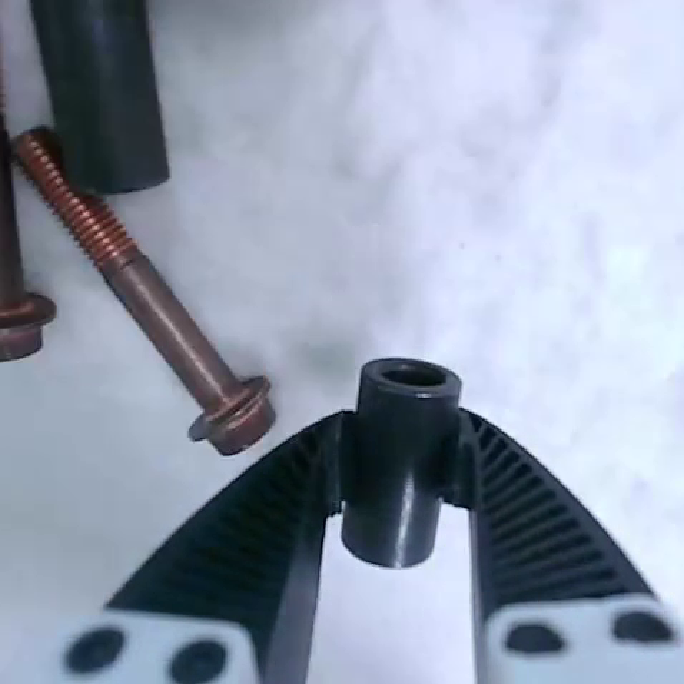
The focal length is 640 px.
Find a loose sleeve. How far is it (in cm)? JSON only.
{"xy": [98, 90], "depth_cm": 10.5}
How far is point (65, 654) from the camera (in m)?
0.07
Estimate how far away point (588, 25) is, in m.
0.11
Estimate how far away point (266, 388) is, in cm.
13.7
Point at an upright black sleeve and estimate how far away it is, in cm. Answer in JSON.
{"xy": [404, 455], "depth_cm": 11.6}
